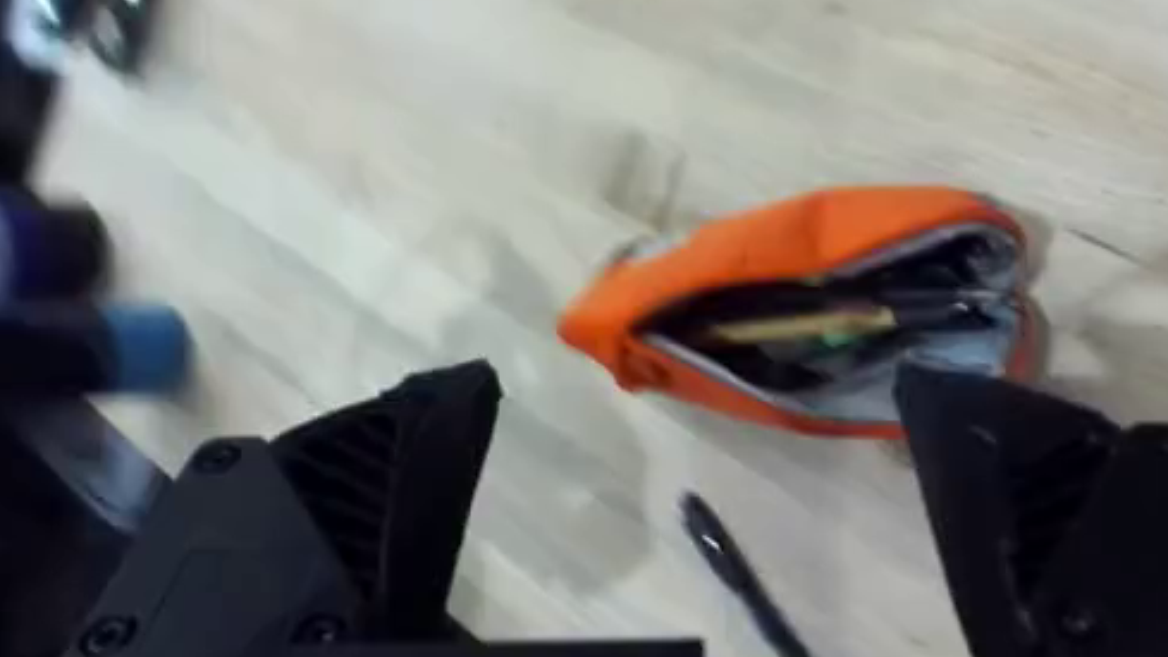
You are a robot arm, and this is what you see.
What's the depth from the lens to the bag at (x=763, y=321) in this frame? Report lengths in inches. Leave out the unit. 16.8
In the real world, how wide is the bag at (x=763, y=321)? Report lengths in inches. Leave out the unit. 4.0
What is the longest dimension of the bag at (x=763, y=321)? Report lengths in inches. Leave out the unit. 8.6
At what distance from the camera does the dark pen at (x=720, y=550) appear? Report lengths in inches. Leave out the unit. 18.6
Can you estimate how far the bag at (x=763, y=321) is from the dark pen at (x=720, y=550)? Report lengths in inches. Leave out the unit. 5.3
